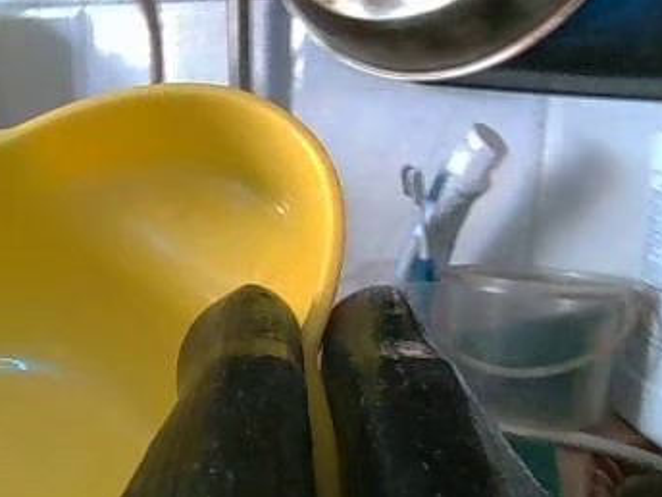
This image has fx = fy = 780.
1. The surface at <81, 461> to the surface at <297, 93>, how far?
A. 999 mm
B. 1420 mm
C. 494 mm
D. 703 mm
C. 494 mm
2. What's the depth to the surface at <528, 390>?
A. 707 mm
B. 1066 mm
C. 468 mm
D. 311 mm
C. 468 mm
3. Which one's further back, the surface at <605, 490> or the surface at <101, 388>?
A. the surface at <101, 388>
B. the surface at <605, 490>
B. the surface at <605, 490>
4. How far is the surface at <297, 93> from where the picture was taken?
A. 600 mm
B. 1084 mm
A. 600 mm
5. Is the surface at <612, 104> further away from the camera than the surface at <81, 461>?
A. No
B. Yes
B. Yes
